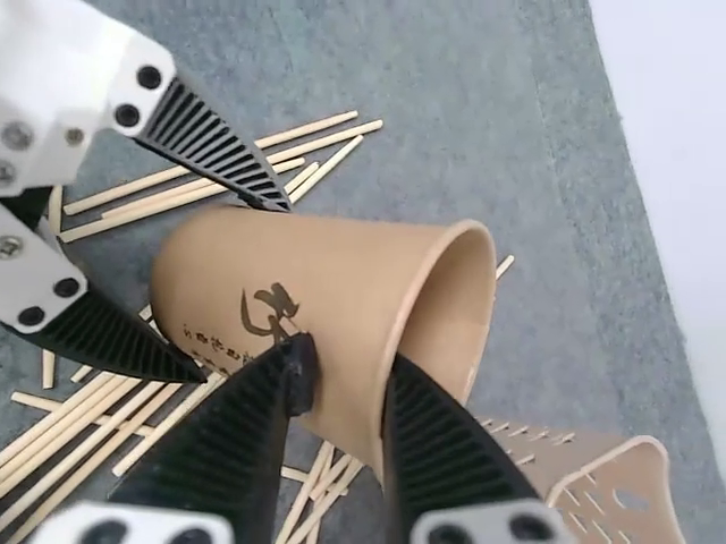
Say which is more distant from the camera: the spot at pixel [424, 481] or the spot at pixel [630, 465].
The spot at pixel [630, 465], I'd say.
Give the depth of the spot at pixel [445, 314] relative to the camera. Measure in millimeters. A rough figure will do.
Close to 192 mm.
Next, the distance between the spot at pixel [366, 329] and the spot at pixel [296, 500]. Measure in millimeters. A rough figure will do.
Around 220 mm.
